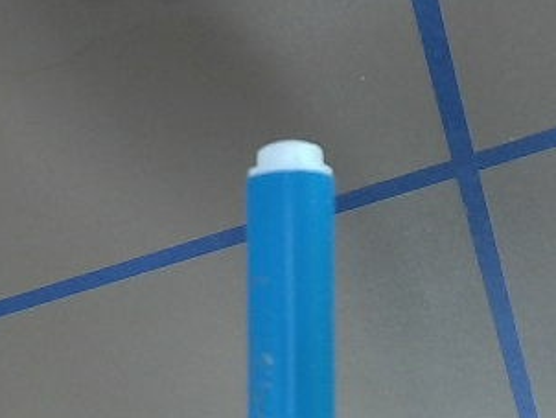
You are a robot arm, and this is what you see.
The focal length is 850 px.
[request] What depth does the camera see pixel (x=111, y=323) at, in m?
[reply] about 0.439 metres
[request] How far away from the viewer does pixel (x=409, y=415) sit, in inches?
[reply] about 19.5 inches
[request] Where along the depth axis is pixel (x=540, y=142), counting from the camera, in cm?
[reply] about 38.9 centimetres
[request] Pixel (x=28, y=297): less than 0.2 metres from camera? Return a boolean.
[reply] false
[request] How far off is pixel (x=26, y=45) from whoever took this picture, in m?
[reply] about 0.345 metres
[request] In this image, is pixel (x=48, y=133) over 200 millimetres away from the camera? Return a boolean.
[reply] true
